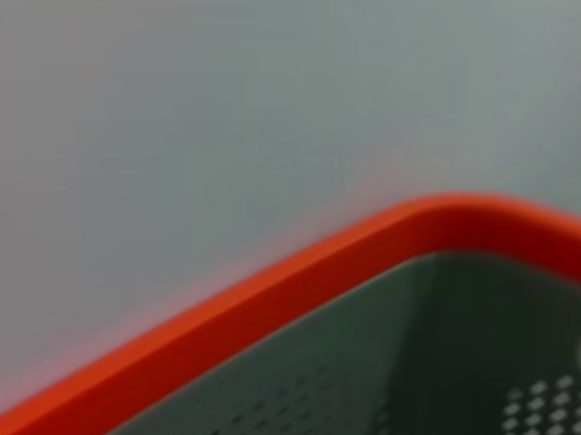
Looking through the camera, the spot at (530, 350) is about 12.8 inches away.
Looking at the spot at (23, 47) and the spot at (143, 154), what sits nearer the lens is the spot at (23, 47).
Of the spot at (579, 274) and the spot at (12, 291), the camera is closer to the spot at (12, 291).
